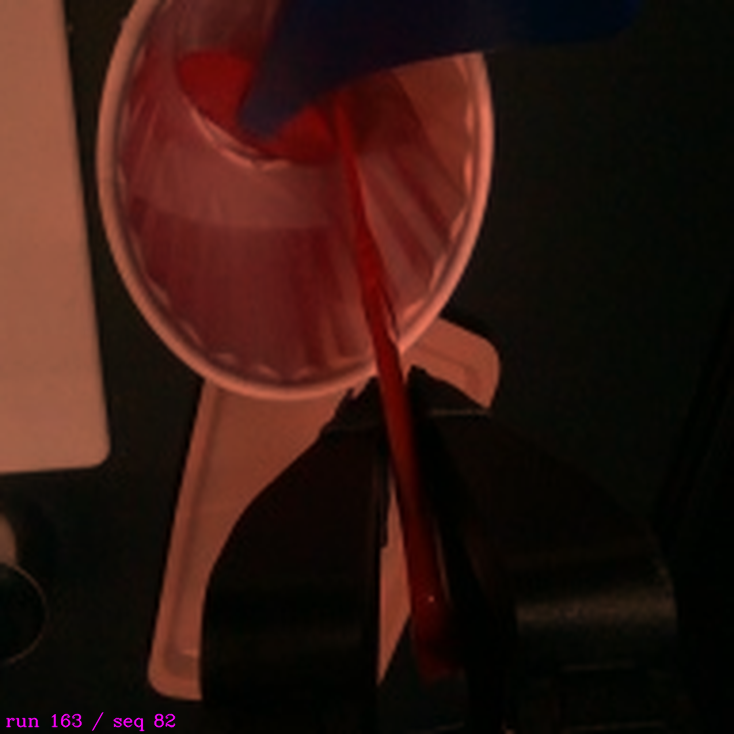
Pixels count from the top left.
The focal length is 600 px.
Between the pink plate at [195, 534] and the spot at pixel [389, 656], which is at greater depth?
the spot at pixel [389, 656]
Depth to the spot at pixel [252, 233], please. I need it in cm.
20.9 cm
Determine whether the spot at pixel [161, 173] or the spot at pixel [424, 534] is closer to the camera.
the spot at pixel [424, 534]
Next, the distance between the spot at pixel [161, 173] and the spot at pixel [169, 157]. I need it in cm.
0.9 cm
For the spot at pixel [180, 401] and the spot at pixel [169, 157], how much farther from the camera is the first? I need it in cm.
10.1 cm
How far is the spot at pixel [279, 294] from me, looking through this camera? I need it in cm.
19.7 cm
